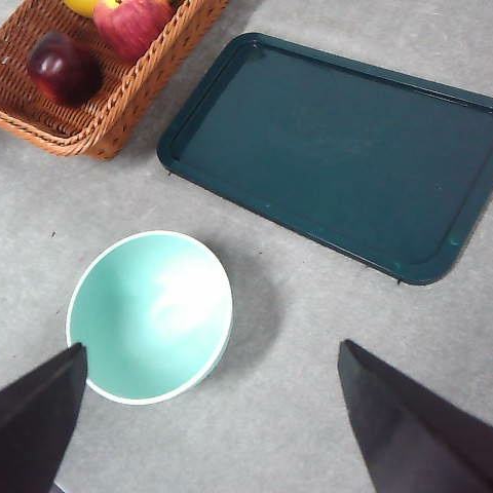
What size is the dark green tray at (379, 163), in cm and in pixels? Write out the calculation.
True size ≈ 26.8 cm
Edges: (205, 77), (483, 205)
Size in pixels = √((483 − 205)² + (205 − 77)²) = 306 px
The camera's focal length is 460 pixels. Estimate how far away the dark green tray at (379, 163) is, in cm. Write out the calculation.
Distance = focal length × true size ÷ size in pixels = 460 × 26.8 ÷ 306 = 40.3 cm
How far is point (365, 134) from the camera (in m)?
0.38
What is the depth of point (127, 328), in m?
0.37
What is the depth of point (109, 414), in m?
0.35
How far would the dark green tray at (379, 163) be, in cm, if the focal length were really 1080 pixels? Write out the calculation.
Distance = focal length × true size ÷ size in pixels = 1080 × 26.8 ÷ 306 = 94.6 cm
